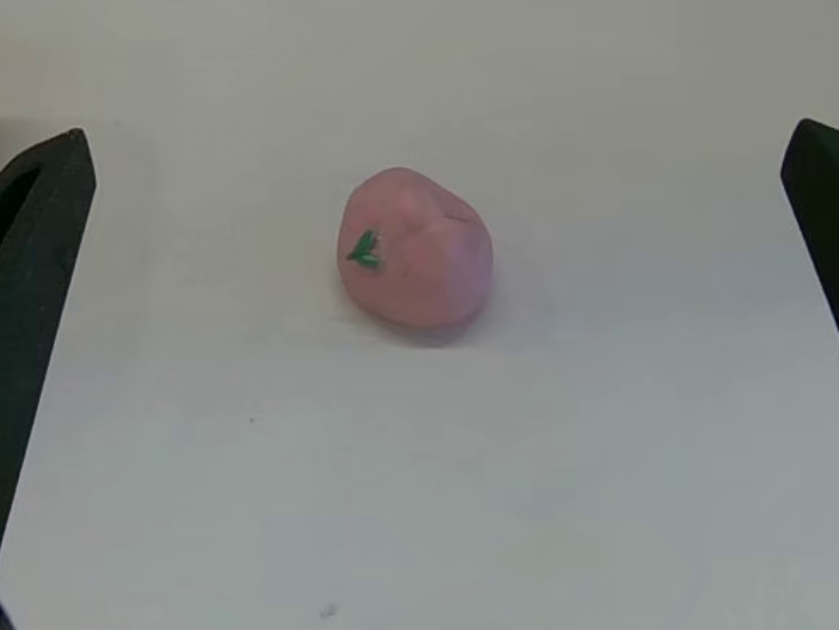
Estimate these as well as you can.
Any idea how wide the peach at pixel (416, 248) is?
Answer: My estimate is 5.9 centimetres.
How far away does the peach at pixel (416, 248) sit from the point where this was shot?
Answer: The peach at pixel (416, 248) sits about 30.7 centimetres away.
